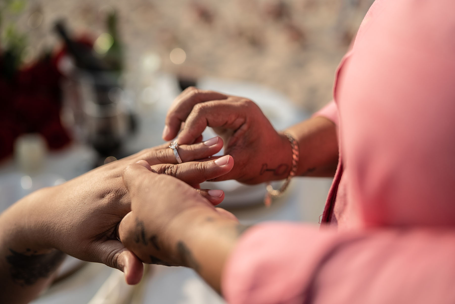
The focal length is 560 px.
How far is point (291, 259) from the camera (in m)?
0.311
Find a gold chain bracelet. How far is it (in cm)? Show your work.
Location: (288, 178)
Opposite edges: (267, 206), (296, 140)
Size in the image = sqrt((296 - 267)^2 + (206 - 140)^2) = 72 px
Actual size: about 6.8 cm
Depth = focal length * actual size / size in the image = 560 * 6.8 / 72 = 52.9 cm
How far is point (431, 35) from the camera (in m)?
0.338
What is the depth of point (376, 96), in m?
0.337
